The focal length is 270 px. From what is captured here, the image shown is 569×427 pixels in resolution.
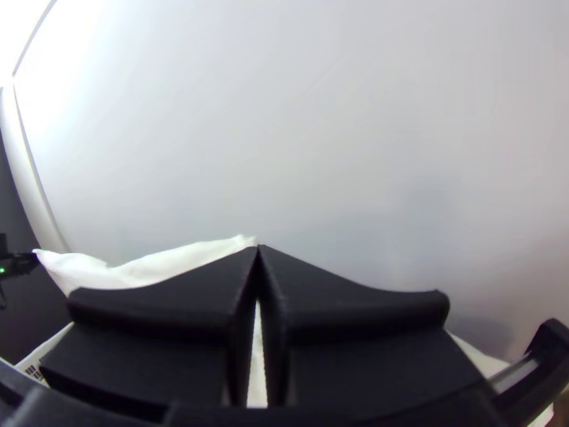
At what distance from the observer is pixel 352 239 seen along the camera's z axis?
46.4 centimetres

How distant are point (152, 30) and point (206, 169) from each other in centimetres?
30.6

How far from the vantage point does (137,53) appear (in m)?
0.421

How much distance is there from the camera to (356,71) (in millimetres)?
338

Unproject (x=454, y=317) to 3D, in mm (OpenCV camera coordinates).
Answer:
(359, 227, 459)

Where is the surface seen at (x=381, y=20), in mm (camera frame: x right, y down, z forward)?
(143, -261, 291)

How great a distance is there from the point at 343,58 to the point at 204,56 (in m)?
0.235

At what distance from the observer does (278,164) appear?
0.444 m

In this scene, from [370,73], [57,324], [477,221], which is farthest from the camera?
[57,324]

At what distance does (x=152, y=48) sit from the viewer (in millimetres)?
408

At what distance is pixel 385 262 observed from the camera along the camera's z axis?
1.520 feet

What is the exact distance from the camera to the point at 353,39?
12.45 inches

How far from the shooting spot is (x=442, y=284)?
444mm

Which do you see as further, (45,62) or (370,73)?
(45,62)

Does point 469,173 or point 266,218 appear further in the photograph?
point 266,218

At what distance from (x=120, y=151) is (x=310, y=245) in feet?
1.598

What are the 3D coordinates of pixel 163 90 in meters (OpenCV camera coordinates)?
(-0.232, -0.233, 0.445)

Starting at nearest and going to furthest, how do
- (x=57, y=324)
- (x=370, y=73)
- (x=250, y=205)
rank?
(x=370, y=73) < (x=250, y=205) < (x=57, y=324)

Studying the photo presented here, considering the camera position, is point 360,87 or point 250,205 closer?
point 360,87

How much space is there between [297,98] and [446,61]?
0.777 ft

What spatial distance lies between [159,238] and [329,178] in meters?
0.458

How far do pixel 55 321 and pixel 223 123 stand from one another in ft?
5.972

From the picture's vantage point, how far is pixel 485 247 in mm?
385
